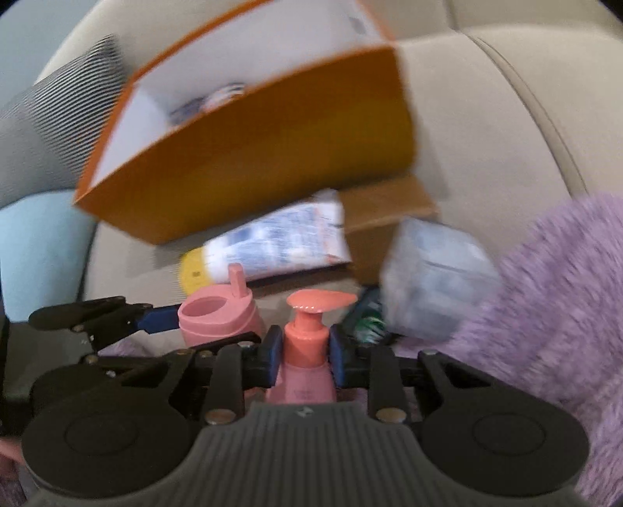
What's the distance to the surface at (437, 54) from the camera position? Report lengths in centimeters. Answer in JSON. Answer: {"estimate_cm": 26}
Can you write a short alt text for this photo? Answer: A black gripper points at a pink pump bottle among assorted items on a cream sofa.
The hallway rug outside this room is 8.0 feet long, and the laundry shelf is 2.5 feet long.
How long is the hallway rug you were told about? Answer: The hallway rug is 8.0 feet long.
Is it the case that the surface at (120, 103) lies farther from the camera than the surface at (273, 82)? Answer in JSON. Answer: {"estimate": true}
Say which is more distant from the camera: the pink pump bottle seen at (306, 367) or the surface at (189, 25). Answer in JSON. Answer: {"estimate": "surface at (189, 25)"}
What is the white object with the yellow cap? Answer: A squeeze tube
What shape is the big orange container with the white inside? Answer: It is a long rectangular box with an open top.
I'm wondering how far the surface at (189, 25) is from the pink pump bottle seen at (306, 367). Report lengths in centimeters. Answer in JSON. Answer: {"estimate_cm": 45}
